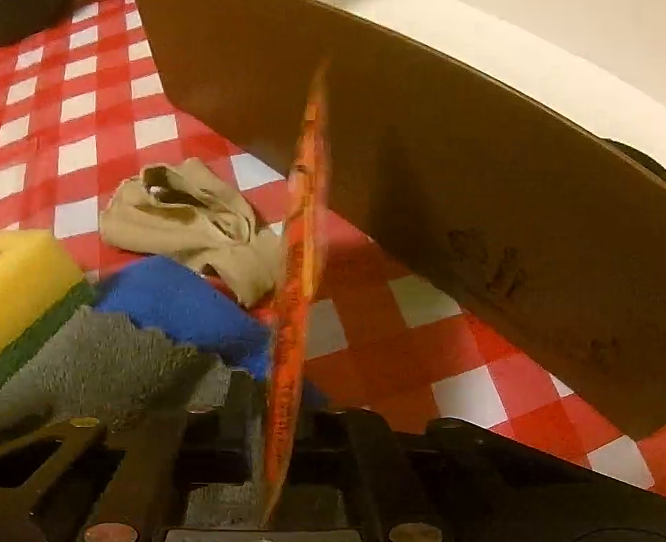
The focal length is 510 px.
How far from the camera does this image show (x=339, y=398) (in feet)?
0.69

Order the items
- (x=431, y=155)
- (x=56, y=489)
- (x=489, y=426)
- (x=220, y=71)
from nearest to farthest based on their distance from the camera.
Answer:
(x=56, y=489) < (x=431, y=155) < (x=489, y=426) < (x=220, y=71)

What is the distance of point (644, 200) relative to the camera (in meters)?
0.12

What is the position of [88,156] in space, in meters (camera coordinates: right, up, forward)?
(-0.152, 0.072, 0.295)

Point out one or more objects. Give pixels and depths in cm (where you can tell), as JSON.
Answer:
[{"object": "brown box", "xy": [472, 168], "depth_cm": 16.9}, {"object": "orange packet", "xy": [299, 225]}]

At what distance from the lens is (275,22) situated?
187mm

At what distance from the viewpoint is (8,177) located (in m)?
0.29

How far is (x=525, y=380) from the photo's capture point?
21.1 cm

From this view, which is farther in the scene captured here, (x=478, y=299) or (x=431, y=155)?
(x=478, y=299)

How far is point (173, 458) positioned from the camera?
0.07m

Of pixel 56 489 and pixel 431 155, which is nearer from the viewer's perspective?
pixel 56 489

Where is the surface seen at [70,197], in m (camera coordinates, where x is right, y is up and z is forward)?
(-0.153, 0.044, 0.277)

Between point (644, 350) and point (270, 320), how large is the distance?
15.6cm

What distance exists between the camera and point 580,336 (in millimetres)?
181

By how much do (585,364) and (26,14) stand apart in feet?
1.65

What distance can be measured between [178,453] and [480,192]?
5.31 inches

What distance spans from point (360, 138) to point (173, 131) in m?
0.15

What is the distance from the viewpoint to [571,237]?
0.507ft
